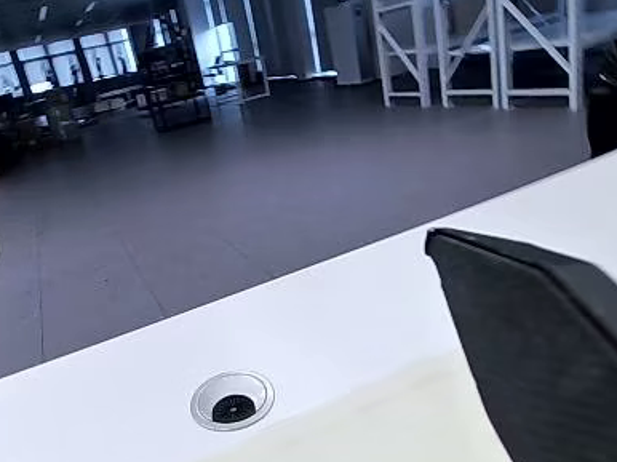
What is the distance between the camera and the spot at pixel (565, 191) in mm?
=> 615 mm
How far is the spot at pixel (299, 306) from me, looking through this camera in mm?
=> 449 mm
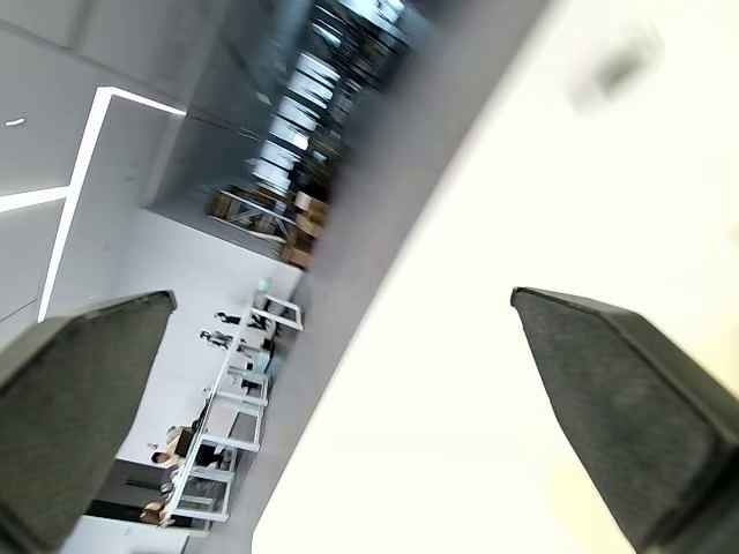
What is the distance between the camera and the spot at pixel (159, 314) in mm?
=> 90 mm
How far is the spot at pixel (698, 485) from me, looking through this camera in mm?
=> 45 mm
